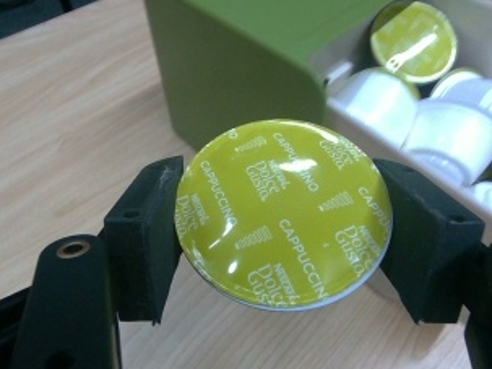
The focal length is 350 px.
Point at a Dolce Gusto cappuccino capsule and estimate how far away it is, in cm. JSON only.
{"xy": [283, 215], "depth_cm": 7.6}
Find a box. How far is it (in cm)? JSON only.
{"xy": [254, 38], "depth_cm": 15.4}
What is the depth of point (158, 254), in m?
0.072
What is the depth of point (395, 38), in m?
0.209
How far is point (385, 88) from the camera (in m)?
0.174
